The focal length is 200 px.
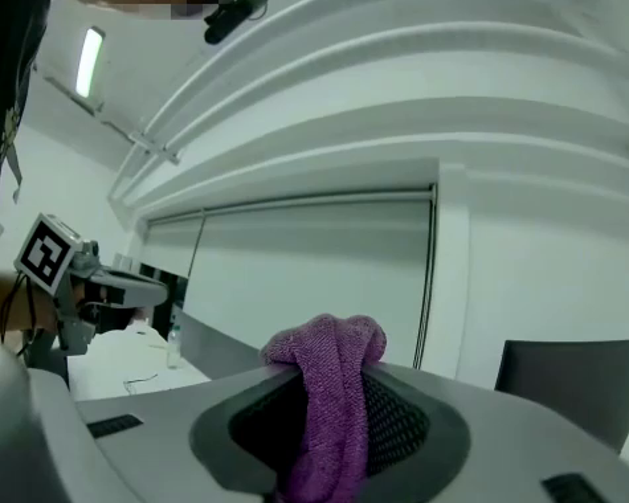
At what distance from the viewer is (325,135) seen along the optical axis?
0.921m

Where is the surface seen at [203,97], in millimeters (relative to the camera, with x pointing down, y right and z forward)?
(-769, -568, 803)

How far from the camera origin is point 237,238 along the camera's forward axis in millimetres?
1370

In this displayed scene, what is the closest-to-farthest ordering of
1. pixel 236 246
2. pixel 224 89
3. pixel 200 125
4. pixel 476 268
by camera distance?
pixel 476 268
pixel 224 89
pixel 200 125
pixel 236 246

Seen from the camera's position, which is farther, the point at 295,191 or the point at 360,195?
the point at 295,191

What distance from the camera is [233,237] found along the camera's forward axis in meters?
1.399

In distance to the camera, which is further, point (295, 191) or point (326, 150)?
point (295, 191)

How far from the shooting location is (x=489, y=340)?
44.4 centimetres

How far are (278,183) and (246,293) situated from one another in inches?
26.67

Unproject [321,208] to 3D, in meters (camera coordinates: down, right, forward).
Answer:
(-0.236, 0.035, 1.080)

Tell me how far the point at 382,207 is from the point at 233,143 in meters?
0.986

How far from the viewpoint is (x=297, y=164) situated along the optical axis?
37.49 inches

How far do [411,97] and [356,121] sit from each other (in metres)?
0.254

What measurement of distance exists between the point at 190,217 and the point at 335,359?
2.198 metres

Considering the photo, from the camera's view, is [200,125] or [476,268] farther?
[200,125]

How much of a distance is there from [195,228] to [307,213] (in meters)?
1.254

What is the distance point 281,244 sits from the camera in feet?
3.783

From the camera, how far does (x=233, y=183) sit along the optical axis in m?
1.204

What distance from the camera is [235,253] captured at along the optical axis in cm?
134.3

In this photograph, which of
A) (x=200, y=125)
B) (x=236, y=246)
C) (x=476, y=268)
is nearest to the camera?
(x=476, y=268)

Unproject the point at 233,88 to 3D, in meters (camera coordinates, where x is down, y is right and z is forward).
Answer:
(-0.746, -0.381, 0.749)

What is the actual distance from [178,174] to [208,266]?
0.903 m

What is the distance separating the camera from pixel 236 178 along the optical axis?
1.206 m
